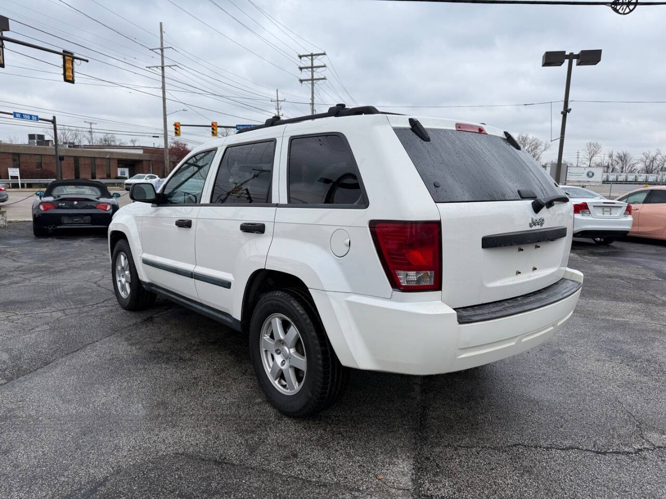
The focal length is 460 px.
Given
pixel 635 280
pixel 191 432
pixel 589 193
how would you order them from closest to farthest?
pixel 191 432, pixel 635 280, pixel 589 193

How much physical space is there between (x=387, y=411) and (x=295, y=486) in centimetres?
94

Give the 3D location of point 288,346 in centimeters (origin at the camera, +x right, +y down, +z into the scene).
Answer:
(-28, 62, 293)

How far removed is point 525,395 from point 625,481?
969 mm

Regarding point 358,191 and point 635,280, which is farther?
point 635,280

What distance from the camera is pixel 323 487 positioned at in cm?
232

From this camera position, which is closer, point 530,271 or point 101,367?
point 530,271

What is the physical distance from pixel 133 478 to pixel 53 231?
11730 millimetres

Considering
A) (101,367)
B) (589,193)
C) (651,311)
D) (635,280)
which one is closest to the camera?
(101,367)

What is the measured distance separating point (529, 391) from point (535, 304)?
3.09 feet

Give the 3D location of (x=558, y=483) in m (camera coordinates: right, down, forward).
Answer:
(1.15, 1.20, 2.34)

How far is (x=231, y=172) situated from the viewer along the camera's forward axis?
144 inches

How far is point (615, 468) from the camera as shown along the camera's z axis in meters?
2.47

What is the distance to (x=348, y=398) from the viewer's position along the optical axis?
325 cm

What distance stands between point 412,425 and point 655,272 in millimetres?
7360

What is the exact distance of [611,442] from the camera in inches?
107

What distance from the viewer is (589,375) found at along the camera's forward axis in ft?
12.1

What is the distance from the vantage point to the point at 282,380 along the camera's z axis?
3.06 metres

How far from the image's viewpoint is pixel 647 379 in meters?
3.61

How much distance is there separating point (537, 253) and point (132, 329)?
3886mm

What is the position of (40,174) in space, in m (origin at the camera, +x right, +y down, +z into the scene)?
(-35.75, -9.18, 55.97)

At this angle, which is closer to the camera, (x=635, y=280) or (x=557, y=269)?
(x=557, y=269)

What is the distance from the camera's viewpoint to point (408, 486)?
2.33m
